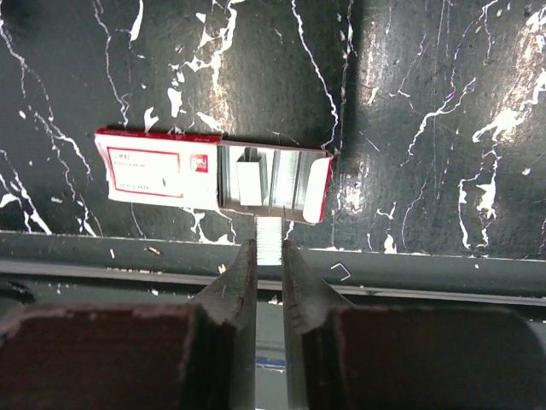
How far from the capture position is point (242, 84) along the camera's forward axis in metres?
0.165

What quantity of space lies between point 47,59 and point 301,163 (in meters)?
0.143

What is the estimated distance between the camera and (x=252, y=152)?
17.4 cm

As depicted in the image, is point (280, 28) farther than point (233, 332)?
Yes

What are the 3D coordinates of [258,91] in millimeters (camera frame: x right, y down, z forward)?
(-9, -58, 165)

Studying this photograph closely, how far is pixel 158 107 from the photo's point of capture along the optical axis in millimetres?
176

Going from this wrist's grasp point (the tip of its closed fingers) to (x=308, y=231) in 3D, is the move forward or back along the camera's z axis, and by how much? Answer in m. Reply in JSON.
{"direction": "forward", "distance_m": 0.049}

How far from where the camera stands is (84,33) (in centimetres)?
16.3

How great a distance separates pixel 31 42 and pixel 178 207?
11.2 centimetres

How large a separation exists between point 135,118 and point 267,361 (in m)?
0.194

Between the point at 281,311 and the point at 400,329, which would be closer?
the point at 400,329

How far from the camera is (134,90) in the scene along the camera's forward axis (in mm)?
173

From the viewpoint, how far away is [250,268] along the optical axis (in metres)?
0.110

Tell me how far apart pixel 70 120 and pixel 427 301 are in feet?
0.794

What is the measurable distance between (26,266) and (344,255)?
245 mm

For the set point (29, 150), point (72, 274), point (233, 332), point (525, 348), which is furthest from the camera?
point (72, 274)

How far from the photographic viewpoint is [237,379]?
0.061 m

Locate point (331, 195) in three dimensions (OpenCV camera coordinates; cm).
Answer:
(3.0, -0.7, 18.6)

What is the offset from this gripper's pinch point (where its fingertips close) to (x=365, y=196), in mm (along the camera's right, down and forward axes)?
(51, -26, 34)

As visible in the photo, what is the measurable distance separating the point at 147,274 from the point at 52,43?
15.8 cm

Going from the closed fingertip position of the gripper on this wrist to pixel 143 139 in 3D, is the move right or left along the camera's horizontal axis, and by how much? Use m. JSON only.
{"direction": "left", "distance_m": 0.068}

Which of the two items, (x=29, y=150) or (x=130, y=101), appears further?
(x=29, y=150)

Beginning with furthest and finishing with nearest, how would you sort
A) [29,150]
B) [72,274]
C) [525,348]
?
[72,274], [29,150], [525,348]

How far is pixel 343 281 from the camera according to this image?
0.745 ft

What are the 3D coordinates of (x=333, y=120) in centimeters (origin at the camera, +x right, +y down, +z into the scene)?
(2.8, -4.4, 16.7)

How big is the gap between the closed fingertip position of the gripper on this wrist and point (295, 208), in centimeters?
4.2

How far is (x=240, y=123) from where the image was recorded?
17.4 centimetres
